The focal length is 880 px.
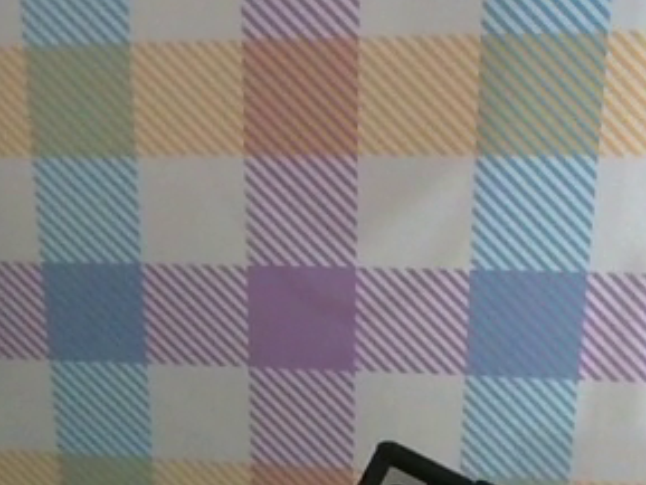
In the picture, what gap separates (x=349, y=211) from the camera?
27.45 inches

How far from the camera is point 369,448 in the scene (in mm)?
737

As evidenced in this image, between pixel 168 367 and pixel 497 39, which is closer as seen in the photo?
pixel 497 39

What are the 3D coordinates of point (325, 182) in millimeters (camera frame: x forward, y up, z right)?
(694, 46, 1)

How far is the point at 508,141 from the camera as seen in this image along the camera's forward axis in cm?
67.9

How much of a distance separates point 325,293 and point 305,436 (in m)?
0.127

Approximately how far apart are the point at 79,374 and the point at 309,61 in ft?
1.073

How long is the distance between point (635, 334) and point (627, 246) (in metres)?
0.070

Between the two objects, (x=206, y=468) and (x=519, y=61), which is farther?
(x=206, y=468)

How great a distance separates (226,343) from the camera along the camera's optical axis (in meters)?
0.726

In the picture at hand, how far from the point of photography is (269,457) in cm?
74.5

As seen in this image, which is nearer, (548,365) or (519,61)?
(519,61)

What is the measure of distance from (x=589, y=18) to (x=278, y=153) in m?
0.244

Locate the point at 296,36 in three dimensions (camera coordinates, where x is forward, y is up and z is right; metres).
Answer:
(0.673, 0.154, -0.021)

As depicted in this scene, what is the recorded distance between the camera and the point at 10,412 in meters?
0.754

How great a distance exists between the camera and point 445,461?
73.5cm

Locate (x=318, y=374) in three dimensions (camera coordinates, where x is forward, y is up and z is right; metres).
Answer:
(0.727, -0.110, -0.004)

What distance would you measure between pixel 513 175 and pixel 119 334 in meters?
0.343

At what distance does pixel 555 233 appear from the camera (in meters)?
0.691

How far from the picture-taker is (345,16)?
668mm

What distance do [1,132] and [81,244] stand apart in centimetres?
11.1
